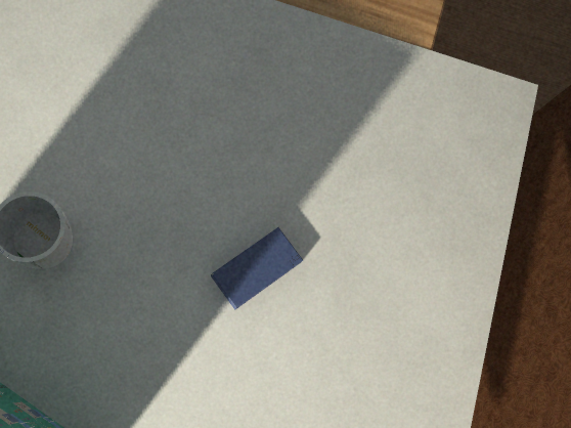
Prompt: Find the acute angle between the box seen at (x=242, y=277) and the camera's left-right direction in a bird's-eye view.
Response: 37 degrees.

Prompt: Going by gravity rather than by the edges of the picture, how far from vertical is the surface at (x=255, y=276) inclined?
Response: 90 degrees.

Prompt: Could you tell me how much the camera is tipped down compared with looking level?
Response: 72 degrees.

